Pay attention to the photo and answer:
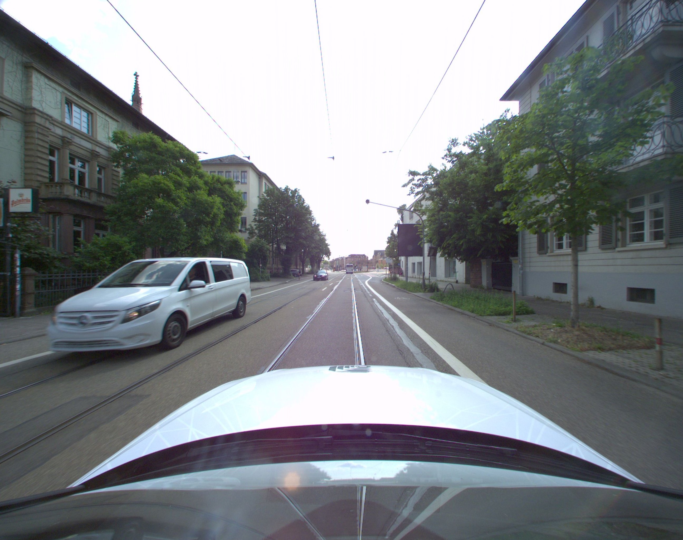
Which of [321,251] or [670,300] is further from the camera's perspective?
[321,251]

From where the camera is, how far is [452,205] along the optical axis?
1466 centimetres

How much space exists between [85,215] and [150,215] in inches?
177

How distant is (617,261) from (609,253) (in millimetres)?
387

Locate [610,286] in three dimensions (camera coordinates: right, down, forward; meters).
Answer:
(9.27, 0.62, 8.95)

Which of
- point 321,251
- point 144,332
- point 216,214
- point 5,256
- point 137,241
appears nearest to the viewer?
point 144,332

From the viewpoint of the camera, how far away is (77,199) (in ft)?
45.5

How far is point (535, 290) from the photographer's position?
41.4ft

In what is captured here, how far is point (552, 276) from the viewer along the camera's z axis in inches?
454

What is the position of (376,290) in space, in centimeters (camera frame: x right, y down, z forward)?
(232, 164, 1936)

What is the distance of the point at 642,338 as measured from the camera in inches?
205

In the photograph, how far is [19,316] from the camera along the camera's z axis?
27.3ft

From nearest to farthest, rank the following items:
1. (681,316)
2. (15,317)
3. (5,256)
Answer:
(681,316), (15,317), (5,256)

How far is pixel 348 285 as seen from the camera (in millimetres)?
23849

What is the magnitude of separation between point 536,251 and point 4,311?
69.5 ft

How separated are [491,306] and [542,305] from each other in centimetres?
310

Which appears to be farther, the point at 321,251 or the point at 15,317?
the point at 321,251

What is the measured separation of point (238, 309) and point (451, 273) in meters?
26.3

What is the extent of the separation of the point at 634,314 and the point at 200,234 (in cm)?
1909

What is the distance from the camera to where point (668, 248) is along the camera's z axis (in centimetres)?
737

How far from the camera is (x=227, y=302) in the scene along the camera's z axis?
7251 millimetres

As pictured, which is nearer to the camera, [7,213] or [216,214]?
[7,213]

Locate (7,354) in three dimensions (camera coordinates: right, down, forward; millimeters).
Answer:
(-6638, 1657, 5008)
